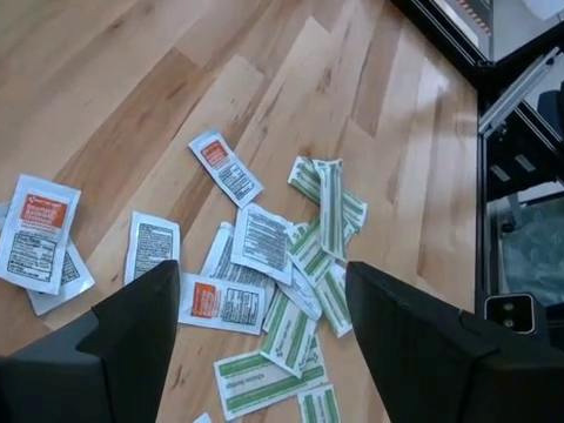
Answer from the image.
<question>Using column numbers that increase to the right, is the column of the green-and-white strip packet at (255, 383) the bigger number compared with the white printed packet at (31, 253)?</question>
<answer>Yes.</answer>
<question>Which is nearer to bumping into the bottom border of the picture: the green-and-white strip packet at (255, 383) or the white printed packet at (31, 253)?</question>
<answer>The green-and-white strip packet.</answer>
<question>Which side of centre, right or left, is the only one the white printed packet at (31, 253) is absent from?</question>
<answer>Right.</answer>
